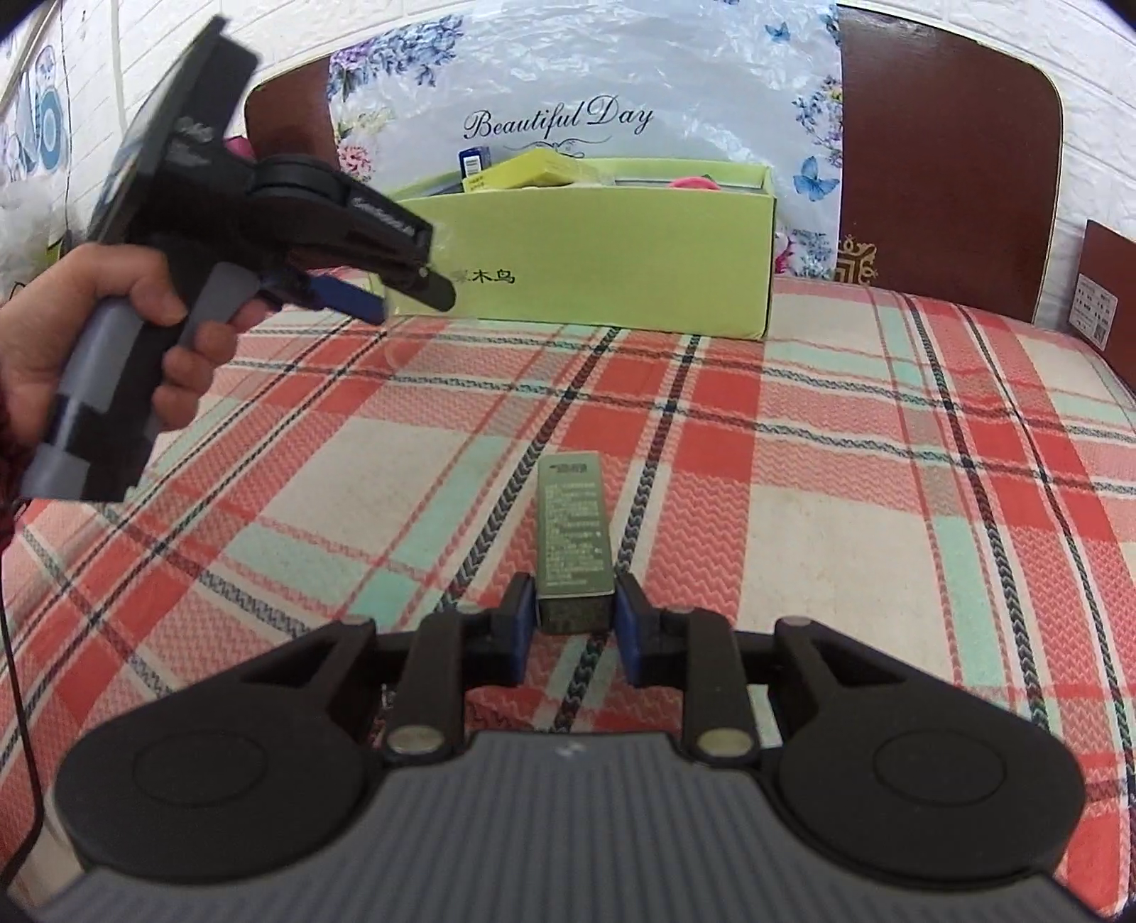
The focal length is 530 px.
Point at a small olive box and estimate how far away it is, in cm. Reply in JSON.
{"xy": [574, 546], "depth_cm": 14.2}
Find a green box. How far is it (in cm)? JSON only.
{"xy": [632, 251], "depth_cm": 28.6}
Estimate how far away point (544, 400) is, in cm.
26.3
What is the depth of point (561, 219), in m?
0.285
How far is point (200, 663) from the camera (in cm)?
14.9
